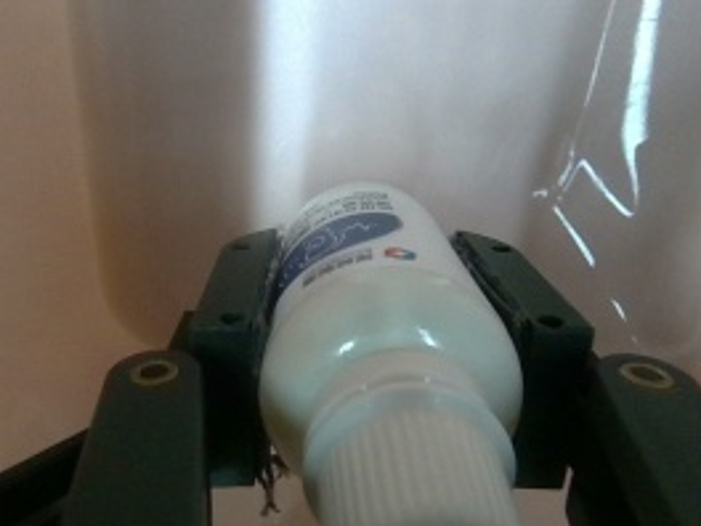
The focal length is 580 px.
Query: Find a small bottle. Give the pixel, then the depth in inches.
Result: (383, 346), 2.7 inches
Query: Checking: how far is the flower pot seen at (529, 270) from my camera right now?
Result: I'd need a view that shows the flower pot, and this one doesn't.
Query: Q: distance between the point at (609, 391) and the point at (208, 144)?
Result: Best guess: 3.4 inches.
